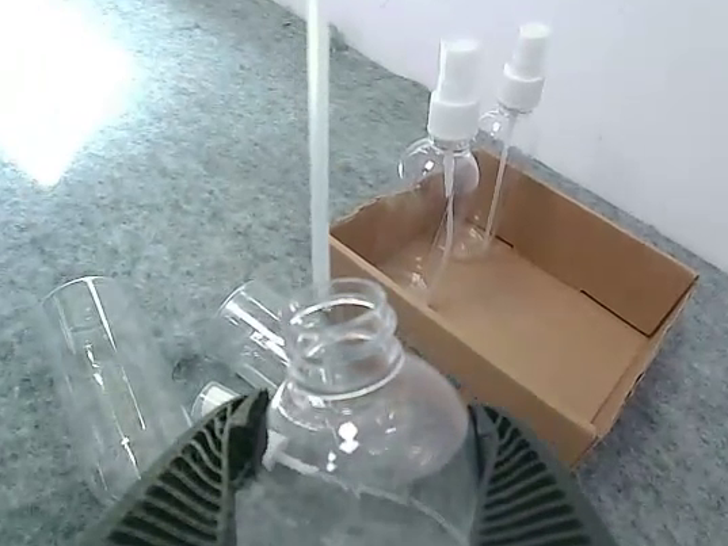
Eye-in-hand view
I'm trying to figure out if the surface at (x=711, y=174) or the cardboard box located at (x=608, y=281) is closer to the camera. Which? Use a full sentence.
=> Comparing the surface at (x=711, y=174) with the cardboard box located at (x=608, y=281), the nearer to the camera is the cardboard box located at (x=608, y=281).
which of the surface at (x=694, y=427) and the surface at (x=544, y=105) does the camera see from farther away
Use a full sentence.
=> Of the pair the surface at (x=694, y=427) and the surface at (x=544, y=105), the one farther out is the surface at (x=544, y=105).
Compare the depth of the surface at (x=176, y=504) and the surface at (x=349, y=390). Which is farther? Use a full sentence.
=> When the surface at (x=176, y=504) and the surface at (x=349, y=390) are compared by camera distance, the farther is the surface at (x=349, y=390).
What's farther from the viewpoint: the surface at (x=132, y=53) or the surface at (x=461, y=126)? Use a full sentence.
=> Seen from the camera, of the surface at (x=132, y=53) and the surface at (x=461, y=126) the further one is the surface at (x=132, y=53).
